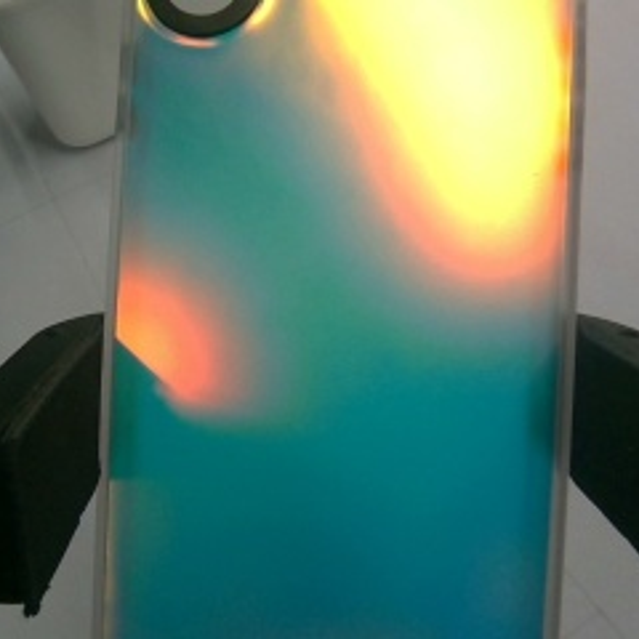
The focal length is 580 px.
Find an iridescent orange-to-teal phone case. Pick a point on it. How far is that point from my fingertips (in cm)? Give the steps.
Where the fingertips would meet: pixel (321, 352), depth ≈ 11.2 cm
Iridescent orange-to-teal phone case: pixel (334, 499), depth ≈ 7.8 cm
Ahead = object depth - fingertip depth = 7.8 - 11.2 = -3.4 cm
Right of the fingertips ≈ -0.1 cm
Down from the fingertips ≈ 1.8 cm
Straight-line distance = √(ahead² + right² + down²) = √((-3.4)² + (-0.1)² + 1.8²) = 3.8 cm
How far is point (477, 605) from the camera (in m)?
0.077
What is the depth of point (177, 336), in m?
0.078
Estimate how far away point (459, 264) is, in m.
0.078
